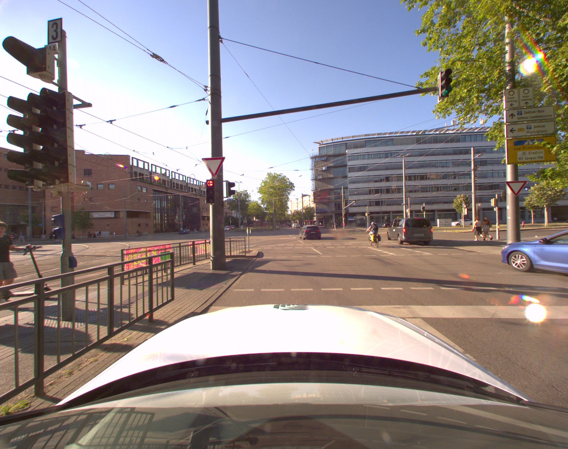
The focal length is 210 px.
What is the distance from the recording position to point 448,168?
5716 cm

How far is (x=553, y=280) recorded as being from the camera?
547 centimetres

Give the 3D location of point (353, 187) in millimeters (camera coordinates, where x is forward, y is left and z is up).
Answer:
(59807, -18515, 9906)

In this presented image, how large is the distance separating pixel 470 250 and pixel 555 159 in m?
7.17

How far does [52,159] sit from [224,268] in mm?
5186

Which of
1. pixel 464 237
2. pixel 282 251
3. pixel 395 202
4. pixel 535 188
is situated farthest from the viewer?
pixel 395 202

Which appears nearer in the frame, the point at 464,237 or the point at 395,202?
the point at 464,237

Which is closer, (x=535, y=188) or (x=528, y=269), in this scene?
(x=528, y=269)

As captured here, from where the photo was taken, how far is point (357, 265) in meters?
7.80

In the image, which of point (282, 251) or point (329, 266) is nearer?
point (329, 266)

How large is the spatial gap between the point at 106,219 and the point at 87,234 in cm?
560

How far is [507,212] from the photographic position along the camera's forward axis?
57.6 metres

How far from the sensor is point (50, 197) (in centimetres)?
5075

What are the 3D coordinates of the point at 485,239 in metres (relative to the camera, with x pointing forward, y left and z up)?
(15.54, -14.44, -1.18)

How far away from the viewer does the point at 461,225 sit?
40.0 meters

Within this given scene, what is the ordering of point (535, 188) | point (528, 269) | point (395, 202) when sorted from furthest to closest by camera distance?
point (395, 202) > point (535, 188) > point (528, 269)

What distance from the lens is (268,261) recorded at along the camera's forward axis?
909cm

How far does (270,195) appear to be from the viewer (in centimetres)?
6815

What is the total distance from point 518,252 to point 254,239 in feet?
69.0

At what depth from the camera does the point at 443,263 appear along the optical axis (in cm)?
794

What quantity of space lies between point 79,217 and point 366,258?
6163cm

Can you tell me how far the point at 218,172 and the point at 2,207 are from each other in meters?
79.7

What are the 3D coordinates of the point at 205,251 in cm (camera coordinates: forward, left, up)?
(930, 364, -121)
